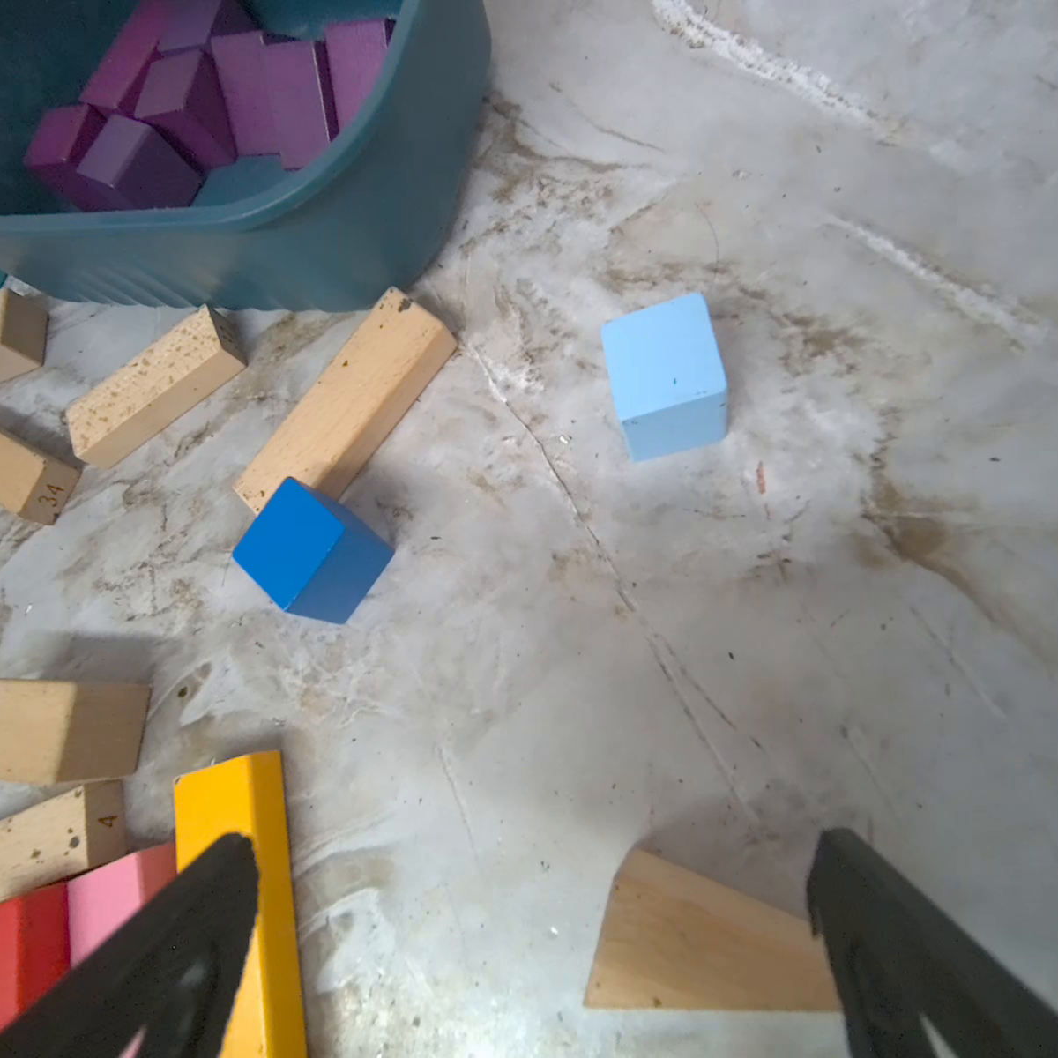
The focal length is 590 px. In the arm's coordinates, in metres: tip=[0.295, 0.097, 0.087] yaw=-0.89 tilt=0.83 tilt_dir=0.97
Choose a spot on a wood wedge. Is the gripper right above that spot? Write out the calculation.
Wood wedge: pixel (691, 944)
Where the gripper would land: (617, 815)
Gap right in the image ~ 0.019 m
Gap up in the image ~ -0.019 m
Image right, in the arm's axes = (cos(yaw), sin(yaw)) = (cos(-0.89), sin(-0.89)) = (0.629, -0.777)
Image up, in the arm's axes = (-sin(yaw), cos(yaw)) = (0.777, 0.629)
Move = gap right * image right + gap up * image up = 0.019 * (0.629, -0.777) + (-0.019) * (0.777, 0.629) = (-0.003, -0.027) m
Target = tip + move = (0.295, 0.097) + (-0.003, -0.027) = (0.292, 0.070) m
Length of the move = sqrt((-0.003)**2 + (-0.027)**2) = 0.027 m
Lined up (within 0.02 m)? 0.027 >= 0.02, so no
